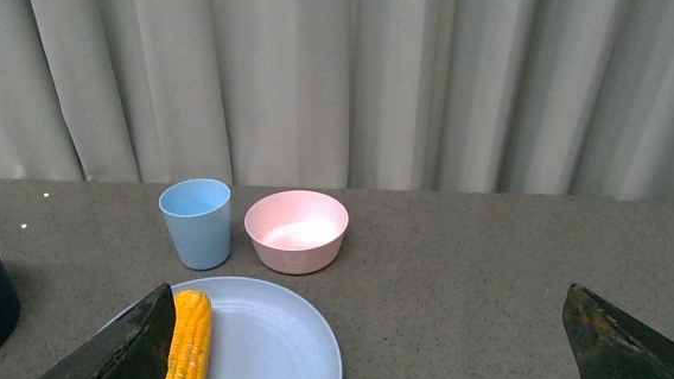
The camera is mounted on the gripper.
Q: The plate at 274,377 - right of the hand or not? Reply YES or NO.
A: NO.
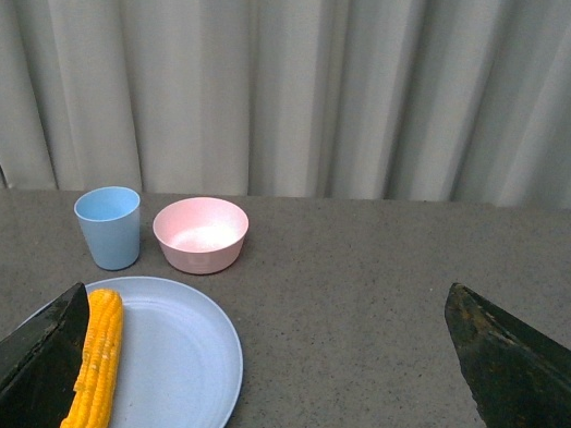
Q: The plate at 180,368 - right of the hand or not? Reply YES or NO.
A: NO.
